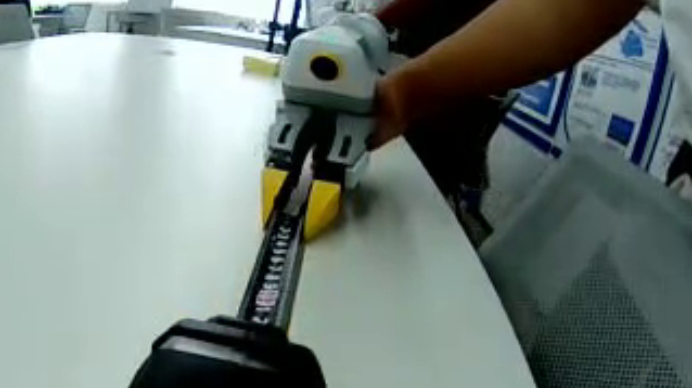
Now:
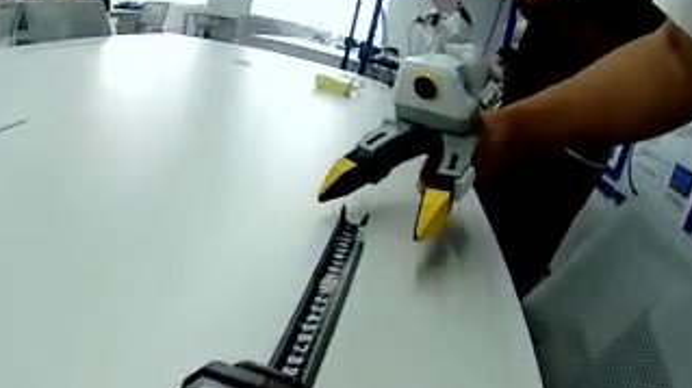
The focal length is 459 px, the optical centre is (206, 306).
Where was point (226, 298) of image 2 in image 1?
[179, 274]
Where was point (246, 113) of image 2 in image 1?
[177, 99]
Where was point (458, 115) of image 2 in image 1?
moved
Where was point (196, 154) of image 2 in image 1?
[131, 141]
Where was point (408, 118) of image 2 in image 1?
moved
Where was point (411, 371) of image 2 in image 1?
[379, 328]
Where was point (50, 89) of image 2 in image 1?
out of view
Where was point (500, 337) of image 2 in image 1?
[462, 287]
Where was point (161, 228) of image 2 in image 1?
[103, 213]
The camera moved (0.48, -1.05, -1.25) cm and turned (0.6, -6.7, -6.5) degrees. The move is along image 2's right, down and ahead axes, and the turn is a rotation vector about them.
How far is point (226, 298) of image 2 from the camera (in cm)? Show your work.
In image 1: (179, 274)
Lens distortion: small
Corrected for the turn = (179, 274) rotated by (-0.6, 6.7, 6.5) degrees = (236, 279)
Shift in y = 279 − 298 = -19 px
Pixels from centre = 279 − 306 = -27 px
Depth = (focal length × move down − pixels from centre × move ahead) / shift = (459 × (-1.05) − (-27) × (-1.25)) / (-19) = (-481.95 − 33.75) / (-19) = -515.7 / (-19) = 27.1 cm
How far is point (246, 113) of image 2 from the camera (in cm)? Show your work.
In image 1: (177, 99)
Lens distortion: too large to triangulate
Depth ≈ 66.4 cm
